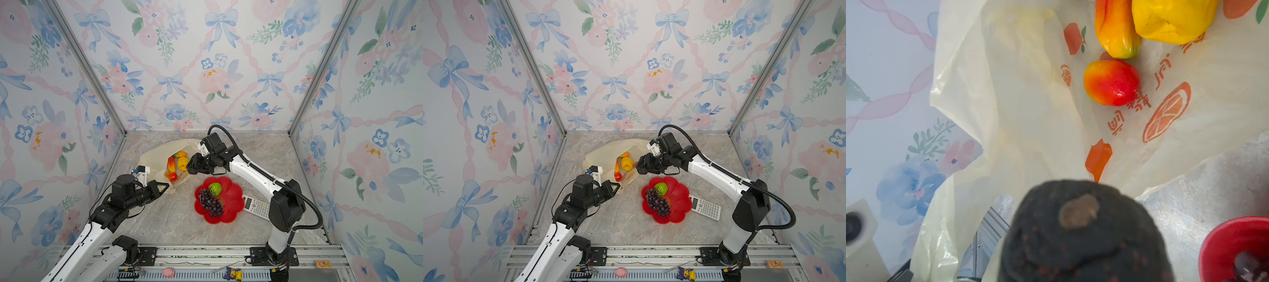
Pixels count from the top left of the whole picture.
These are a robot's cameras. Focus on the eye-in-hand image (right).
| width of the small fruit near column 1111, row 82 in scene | 0.067 m |
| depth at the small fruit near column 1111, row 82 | 0.269 m |
